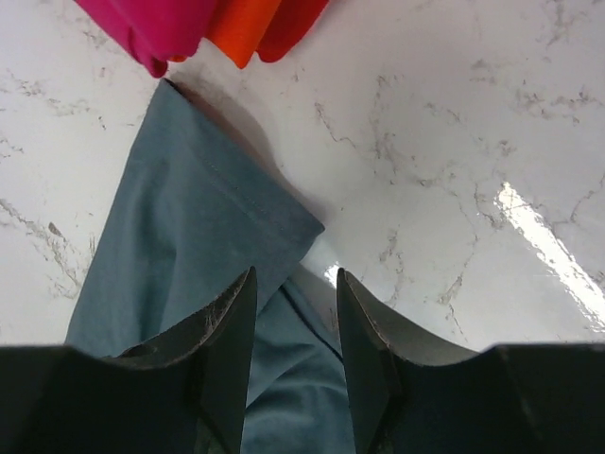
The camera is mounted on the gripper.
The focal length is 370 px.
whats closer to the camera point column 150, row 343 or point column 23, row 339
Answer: point column 150, row 343
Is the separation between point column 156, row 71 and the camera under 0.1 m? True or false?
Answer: false
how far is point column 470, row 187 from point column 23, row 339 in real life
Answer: 0.355 m
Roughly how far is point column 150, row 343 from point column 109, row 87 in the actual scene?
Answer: 0.202 m
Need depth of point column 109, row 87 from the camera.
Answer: 0.224 m
